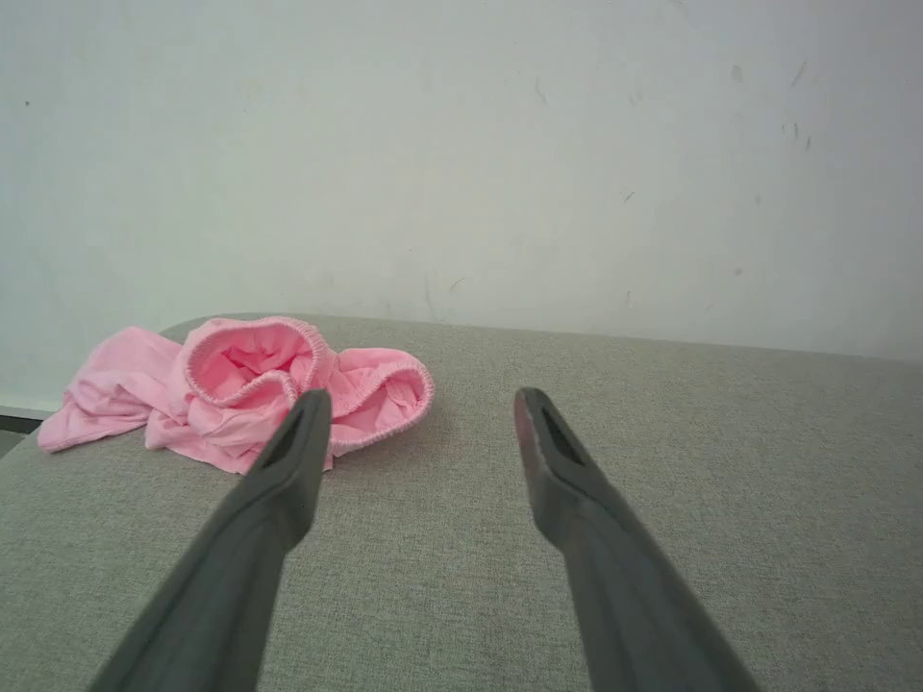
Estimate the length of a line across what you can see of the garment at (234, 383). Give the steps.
Actual span ≈ 9.8 cm
Edge pixels: (233, 320), (236, 472)
Span in the image = √((236 − 233)² + (472 − 320)²) = 152 px
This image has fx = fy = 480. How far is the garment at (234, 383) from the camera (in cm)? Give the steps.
Distance = focal length × actual span ÷ span in the image = 480 × 9.8 ÷ 152 = 30.9 cm
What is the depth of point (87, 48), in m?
0.548
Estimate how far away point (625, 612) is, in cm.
5.6
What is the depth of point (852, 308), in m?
0.592
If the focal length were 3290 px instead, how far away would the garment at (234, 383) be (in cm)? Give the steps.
Distance = focal length × actual span ÷ span in the image = 3290 × 9.8 ÷ 152 = 212.1 cm
